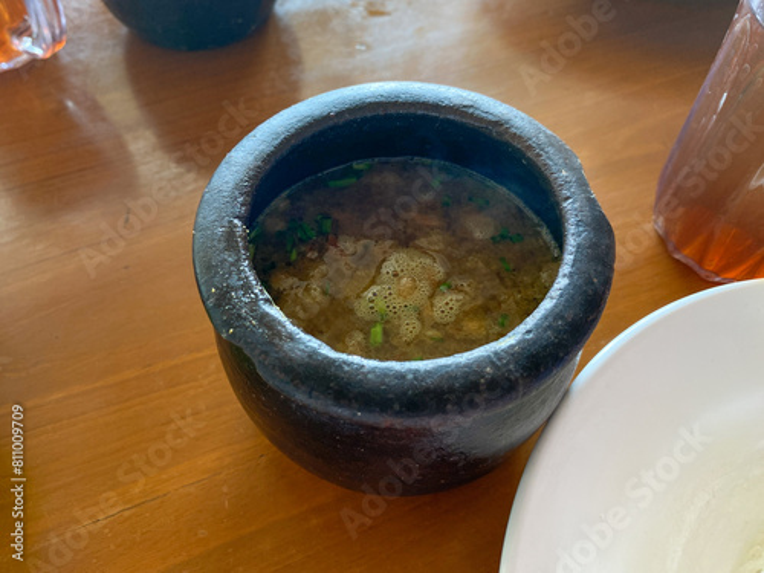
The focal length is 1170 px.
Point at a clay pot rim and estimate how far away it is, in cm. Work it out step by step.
Position in the image: (390, 376)
Edge pixels: (194, 254), (610, 269)
Apparent size = sqrt((610 - 194)**2 + (269 - 254)**2) = 416 px
Actual size ~ 13.0 cm
Distance from the camera = focal length * actual size / apparent size = 1170 * 13.0 / 416 = 36.6 cm
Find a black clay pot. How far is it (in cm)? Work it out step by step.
Position in the image: (414, 394)
Edge pixels: (384, 492), (414, 83)
Apparent size = sqrt((414 - 384)**2 + (492 - 83)**2) = 410 px
Actual size ~ 13.0 cm
Distance from the camera = focal length * actual size / apparent size = 1170 * 13.0 / 410 = 37.1 cm
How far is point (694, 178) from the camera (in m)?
0.488
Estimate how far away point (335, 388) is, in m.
0.346
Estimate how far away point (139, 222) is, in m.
0.507
